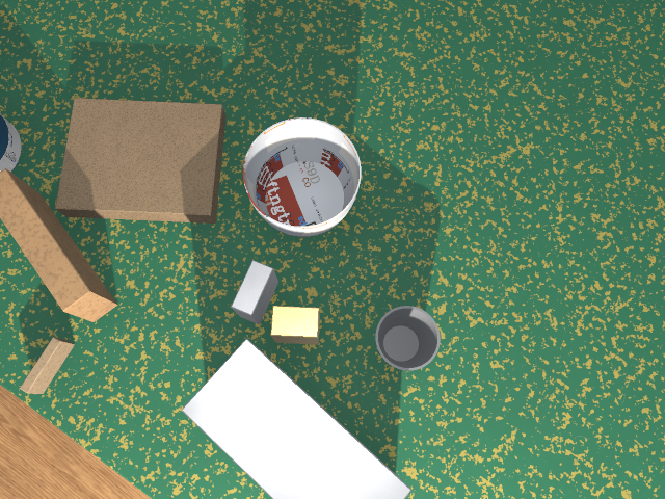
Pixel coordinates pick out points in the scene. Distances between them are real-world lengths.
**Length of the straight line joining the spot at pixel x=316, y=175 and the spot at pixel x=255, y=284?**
Approximately 153mm.

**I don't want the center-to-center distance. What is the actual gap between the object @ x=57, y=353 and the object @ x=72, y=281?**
Approximately 27mm.

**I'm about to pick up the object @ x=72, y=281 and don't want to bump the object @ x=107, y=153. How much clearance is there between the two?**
Approximately 8mm.

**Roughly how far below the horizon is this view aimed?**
Approximately 75°.

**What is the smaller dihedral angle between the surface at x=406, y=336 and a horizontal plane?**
Approximately 0°.

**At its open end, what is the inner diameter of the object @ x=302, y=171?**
Approximately 108mm.

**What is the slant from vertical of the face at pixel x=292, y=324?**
Approximately 90°.

